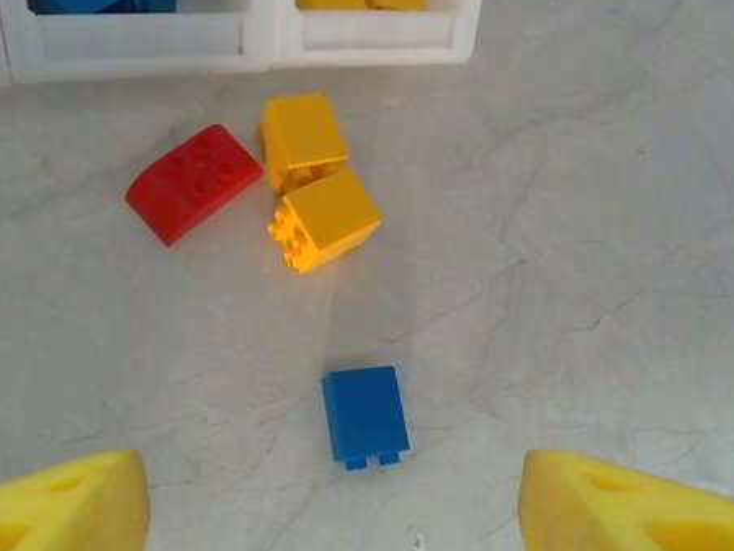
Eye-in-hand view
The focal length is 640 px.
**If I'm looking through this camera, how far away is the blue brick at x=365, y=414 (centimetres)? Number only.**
29.0

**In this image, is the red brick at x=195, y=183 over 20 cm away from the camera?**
Yes.

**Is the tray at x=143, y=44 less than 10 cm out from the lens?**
No.

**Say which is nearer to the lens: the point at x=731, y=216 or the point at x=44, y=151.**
point at x=44, y=151

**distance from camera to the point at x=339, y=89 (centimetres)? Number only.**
36.3

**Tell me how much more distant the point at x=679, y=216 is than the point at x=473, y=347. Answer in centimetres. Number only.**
8.4

